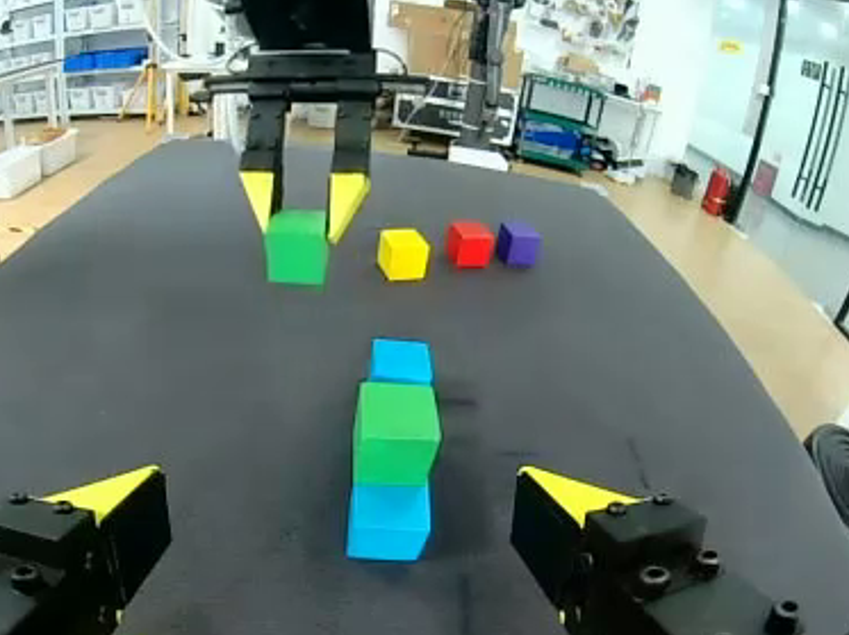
How wide must the gripper open to fit around the green cube at column 397, row 419? Roughly is fine.
Roughly 3 centimeters.
closest to cam between the purple cube at column 517, row 244 and the blue cube at column 385, row 515?
The blue cube.
How far away does the green cube at column 397, row 419 sit from the point where this was shot? Roughly is fine.
Roughly 18 centimeters.
